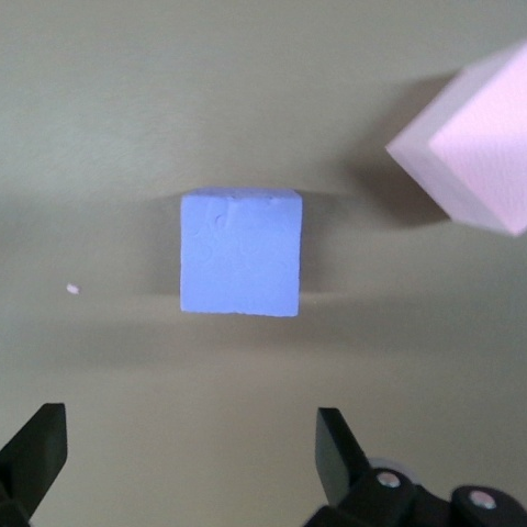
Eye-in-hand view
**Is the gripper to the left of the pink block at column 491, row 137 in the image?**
Yep

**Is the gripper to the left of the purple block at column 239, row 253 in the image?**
Yep

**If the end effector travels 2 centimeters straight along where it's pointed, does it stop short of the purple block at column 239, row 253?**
Yep

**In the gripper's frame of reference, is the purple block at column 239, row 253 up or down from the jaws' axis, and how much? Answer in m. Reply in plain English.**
The up/down move of the end effector in its own frame that lines it up with the purple block at column 239, row 253 is 0.066 meters up.

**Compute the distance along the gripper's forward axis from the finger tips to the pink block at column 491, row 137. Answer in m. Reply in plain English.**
The remaining forward travel before the fingers are even with the pink block at column 491, row 137 is 0.024 meters.

